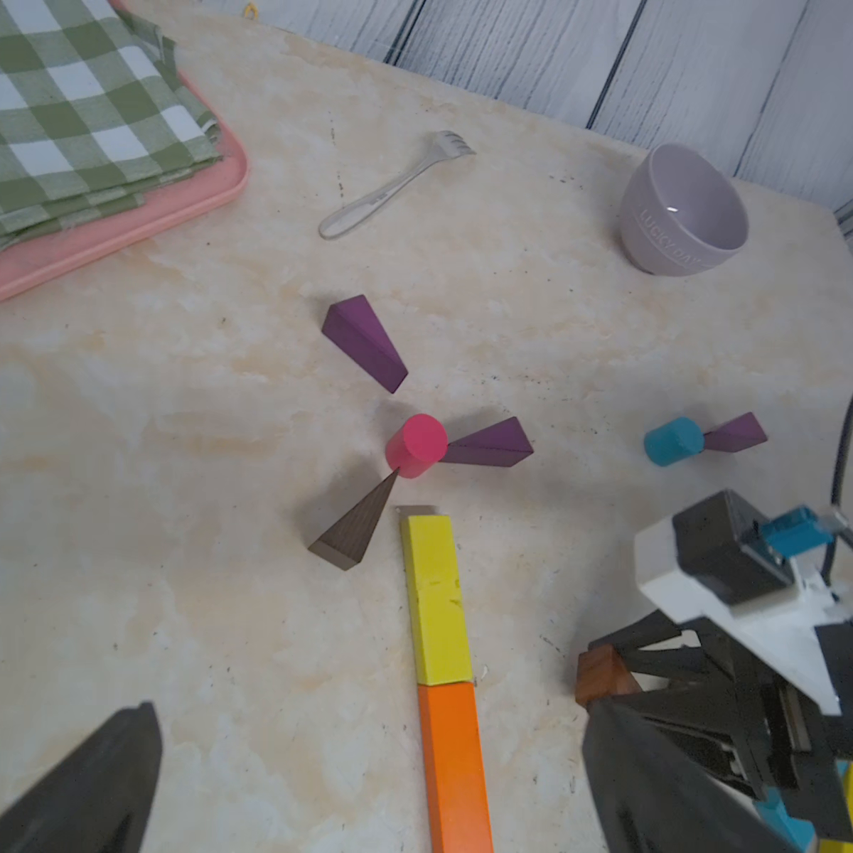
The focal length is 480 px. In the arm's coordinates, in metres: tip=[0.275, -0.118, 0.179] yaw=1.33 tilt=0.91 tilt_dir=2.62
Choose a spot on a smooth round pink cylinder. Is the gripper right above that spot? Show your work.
Smooth round pink cylinder: pixel (414, 445)
Spot straight below the gripper: (248, 687)
Gap right in the image ≈ 0.084 m
Gap up in the image ≈ 0.124 m
Image right, in the arm's axes = (cos(yaw), sin(yaw)) = (cos(1.33), sin(1.33)) = (0.238, 0.971)
Image up, in the arm's axes = (-sin(yaw), cos(yaw)) = (-0.971, 0.238)
Move = gap right × image right + gap up × image up = 0.084 × (0.238, 0.971) + 0.124 × (-0.971, 0.238) = (-0.100, 0.111) m
New position = tip + move = (0.275, -0.118) + (-0.100, 0.111) = (0.175, -0.007) m
Distance to move = √((-0.100)² + 0.111²) = 0.149 m
Lined up (within 0.02 m)? 0.149 ≥ 0.02, so no
